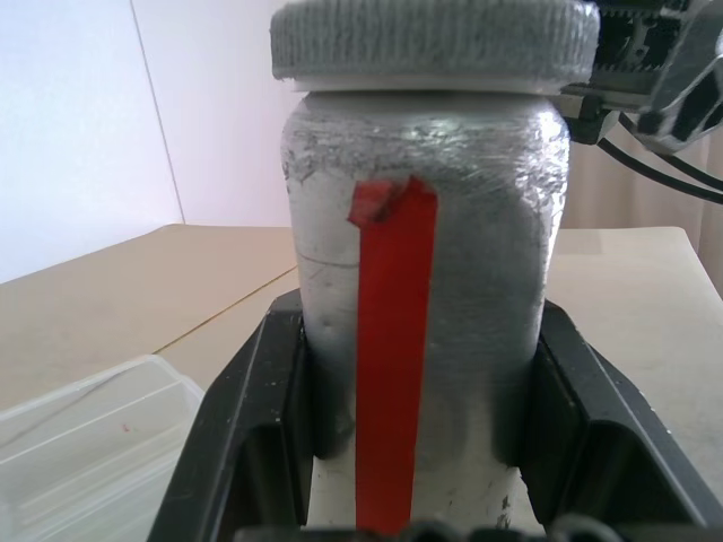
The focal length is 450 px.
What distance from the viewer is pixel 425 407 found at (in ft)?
0.217

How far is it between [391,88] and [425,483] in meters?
0.060

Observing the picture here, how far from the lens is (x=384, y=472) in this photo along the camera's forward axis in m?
0.069

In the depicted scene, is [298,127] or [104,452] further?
[104,452]

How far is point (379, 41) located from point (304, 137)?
0.015 m

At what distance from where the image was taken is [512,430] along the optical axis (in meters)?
0.072

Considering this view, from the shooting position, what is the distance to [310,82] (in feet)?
0.199

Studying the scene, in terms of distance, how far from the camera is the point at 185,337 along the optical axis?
40.1 cm

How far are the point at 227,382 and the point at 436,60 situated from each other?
52 mm

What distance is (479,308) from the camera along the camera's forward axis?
61 millimetres

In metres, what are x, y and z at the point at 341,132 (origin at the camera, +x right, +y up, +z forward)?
(-0.003, 0.018, 0.058)

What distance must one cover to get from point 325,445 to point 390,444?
15 mm

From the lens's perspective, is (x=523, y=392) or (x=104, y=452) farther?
(x=104, y=452)

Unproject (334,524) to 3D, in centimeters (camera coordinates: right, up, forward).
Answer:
(-0.5, -4.8, 8.4)

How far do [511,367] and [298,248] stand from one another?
0.036m

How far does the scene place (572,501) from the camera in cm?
6.3

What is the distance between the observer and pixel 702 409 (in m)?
0.234

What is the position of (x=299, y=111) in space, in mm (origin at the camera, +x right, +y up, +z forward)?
(-9, 22, 63)

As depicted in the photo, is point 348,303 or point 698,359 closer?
point 348,303

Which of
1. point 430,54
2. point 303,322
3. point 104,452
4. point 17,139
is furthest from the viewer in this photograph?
point 17,139

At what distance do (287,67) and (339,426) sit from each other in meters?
0.055

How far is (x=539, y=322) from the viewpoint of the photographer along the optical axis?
67mm

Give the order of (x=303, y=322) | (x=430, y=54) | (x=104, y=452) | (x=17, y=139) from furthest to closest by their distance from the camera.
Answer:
(x=17, y=139) → (x=104, y=452) → (x=303, y=322) → (x=430, y=54)
